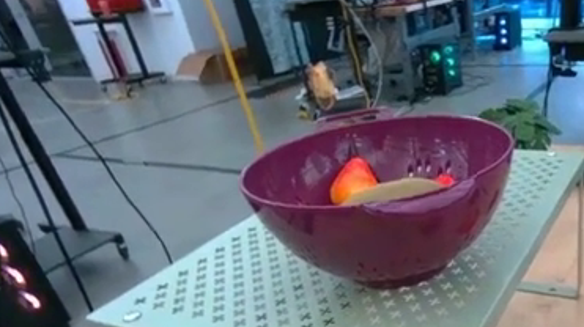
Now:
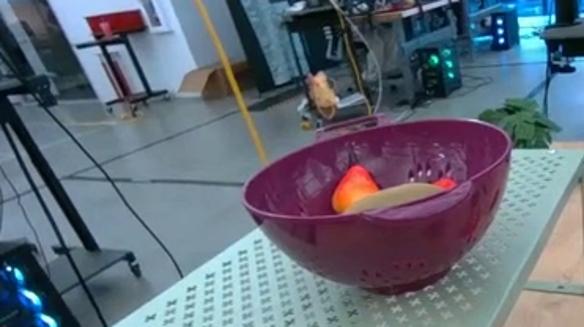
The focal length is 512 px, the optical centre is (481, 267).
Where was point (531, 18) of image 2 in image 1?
[534, 19]
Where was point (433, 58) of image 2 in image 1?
[435, 55]
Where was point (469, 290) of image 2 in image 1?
[464, 287]
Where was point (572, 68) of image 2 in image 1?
[573, 72]
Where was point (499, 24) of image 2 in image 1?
[502, 24]
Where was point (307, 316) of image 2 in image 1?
[300, 306]
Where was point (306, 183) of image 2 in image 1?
[304, 172]
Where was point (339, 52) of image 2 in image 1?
[340, 44]
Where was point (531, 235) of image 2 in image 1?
[527, 236]
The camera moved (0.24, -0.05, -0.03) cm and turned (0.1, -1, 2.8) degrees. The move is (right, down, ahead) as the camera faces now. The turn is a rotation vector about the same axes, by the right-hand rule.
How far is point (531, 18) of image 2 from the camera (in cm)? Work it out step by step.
In image 1: (534, 19)
Lens distortion: small
Without the rotation = (534, 19) rotated by (-0.1, 1, -2.8) degrees = (531, 17)
Disparity in y = 17 − 18 = -1 px, too small to triangulate
Depth ≈ 592.0 cm
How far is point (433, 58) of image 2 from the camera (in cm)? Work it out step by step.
In image 1: (435, 55)
Lens distortion: small
Without the rotation = (435, 55) rotated by (-0.1, 1, -2.8) degrees = (434, 59)
Disparity in x = 434 − 433 = 1 px, too small to triangulate
Depth ≈ 480.2 cm
